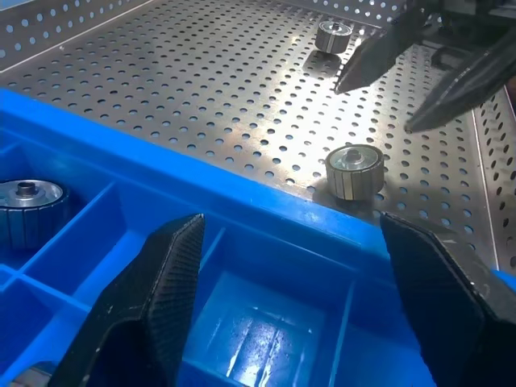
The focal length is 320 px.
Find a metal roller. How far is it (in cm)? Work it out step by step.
Location: (353, 165)
Endpoints: (326, 172), (383, 172)
Apparent span = 383 - 326 = 57 px
Real span: about 3.6 cm
Depth = focal length * real span / apparent span = 320 * 3.6 / 57 = 20.2 cm
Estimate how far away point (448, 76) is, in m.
0.161
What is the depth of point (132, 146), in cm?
13.9
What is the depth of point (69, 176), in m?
0.157
